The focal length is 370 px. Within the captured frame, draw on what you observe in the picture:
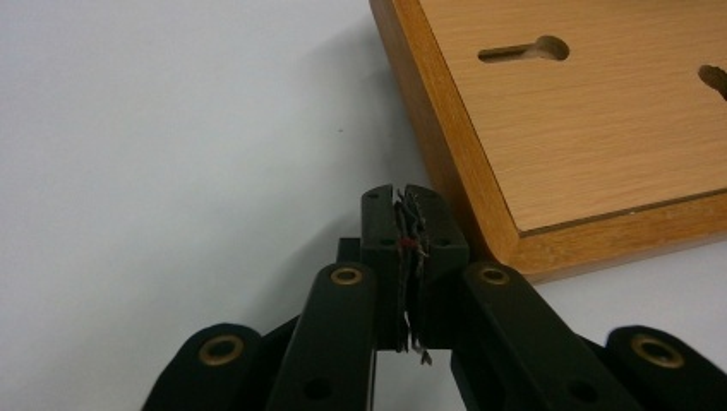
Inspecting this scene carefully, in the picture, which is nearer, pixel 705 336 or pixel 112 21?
pixel 705 336

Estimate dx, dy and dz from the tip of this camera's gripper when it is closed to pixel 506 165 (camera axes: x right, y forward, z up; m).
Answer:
(0.022, -0.029, 0.011)

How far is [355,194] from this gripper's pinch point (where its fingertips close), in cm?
2.6

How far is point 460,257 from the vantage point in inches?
2.78

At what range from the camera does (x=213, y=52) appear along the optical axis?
16.3 centimetres

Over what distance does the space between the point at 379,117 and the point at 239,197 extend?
2.46 inches

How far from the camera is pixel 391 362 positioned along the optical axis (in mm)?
109

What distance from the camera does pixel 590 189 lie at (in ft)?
0.28

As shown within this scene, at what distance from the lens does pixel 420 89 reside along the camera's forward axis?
0.298 ft

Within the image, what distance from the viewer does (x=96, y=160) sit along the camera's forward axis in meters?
0.14

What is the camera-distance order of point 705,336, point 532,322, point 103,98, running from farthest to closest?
point 103,98, point 705,336, point 532,322

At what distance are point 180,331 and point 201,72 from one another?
0.11 m

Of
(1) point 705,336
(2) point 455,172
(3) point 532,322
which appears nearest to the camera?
(3) point 532,322

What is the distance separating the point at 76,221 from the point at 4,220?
0.98 inches

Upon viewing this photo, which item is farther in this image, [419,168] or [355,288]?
[419,168]

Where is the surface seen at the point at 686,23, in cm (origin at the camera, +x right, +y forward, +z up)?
(12.4, 14.2, 7.0)

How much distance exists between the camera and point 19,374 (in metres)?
0.11

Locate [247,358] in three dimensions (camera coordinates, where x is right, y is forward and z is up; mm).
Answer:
(-16, 53, -22)

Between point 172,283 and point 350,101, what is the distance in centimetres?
9.4

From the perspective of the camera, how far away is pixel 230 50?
16.4 centimetres

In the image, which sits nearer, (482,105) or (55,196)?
(482,105)

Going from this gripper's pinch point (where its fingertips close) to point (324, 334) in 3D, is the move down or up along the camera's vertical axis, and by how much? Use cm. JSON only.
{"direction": "down", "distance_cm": 1.7}

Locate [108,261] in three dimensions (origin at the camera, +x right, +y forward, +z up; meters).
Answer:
(-0.084, 0.122, -0.018)

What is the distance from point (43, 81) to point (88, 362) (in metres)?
0.12

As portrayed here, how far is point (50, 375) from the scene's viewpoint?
10.7cm

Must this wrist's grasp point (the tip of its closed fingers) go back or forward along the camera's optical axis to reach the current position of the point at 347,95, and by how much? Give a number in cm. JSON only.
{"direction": "forward", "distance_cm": 4.2}

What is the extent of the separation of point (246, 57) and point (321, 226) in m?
0.09
